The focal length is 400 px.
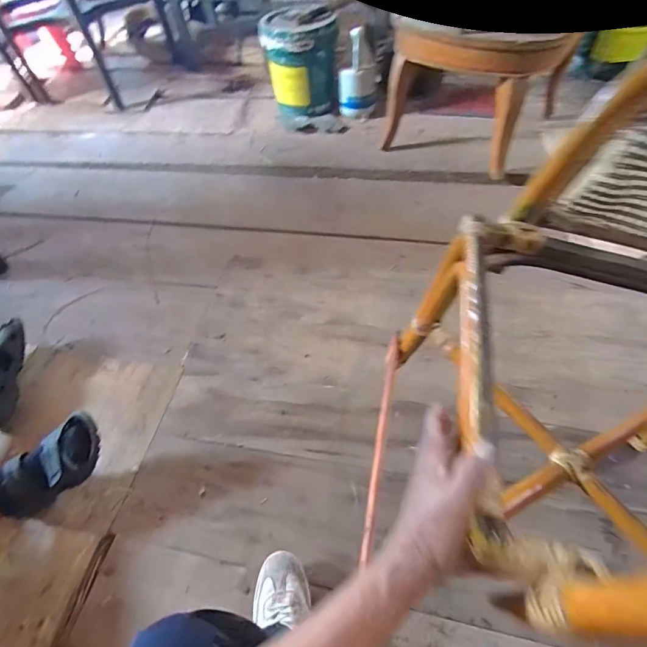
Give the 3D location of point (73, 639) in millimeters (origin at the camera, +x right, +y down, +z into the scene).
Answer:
(-442, 559, 711)

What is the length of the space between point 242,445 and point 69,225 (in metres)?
1.110

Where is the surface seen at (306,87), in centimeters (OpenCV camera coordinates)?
(-7.1, -97.2, 165.4)

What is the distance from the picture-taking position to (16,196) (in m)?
1.580

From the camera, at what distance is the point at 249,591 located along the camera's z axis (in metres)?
0.731

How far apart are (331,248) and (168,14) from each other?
182.0cm

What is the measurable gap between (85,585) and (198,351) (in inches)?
21.02

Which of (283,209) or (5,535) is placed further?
(283,209)

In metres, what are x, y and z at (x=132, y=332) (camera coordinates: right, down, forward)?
(-0.532, 0.026, 1.119)

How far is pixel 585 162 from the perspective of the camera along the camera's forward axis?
52.3cm

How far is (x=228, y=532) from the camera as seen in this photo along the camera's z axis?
796 mm

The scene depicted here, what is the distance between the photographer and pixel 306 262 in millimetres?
1248

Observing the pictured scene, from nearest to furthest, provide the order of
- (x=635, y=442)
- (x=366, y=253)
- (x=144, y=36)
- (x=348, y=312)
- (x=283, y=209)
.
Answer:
1. (x=635, y=442)
2. (x=348, y=312)
3. (x=366, y=253)
4. (x=283, y=209)
5. (x=144, y=36)

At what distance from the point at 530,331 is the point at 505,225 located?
1.587 ft

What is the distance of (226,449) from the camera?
0.892 meters

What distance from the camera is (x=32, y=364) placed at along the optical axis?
1054mm

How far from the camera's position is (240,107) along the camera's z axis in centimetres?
188.3

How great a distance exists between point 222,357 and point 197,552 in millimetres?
438

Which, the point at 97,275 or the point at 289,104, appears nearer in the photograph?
the point at 97,275

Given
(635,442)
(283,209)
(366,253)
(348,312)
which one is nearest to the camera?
(635,442)

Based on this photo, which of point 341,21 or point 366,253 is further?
point 341,21

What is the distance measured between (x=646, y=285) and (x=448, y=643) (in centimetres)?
65.4

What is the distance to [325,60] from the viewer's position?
157.2 centimetres
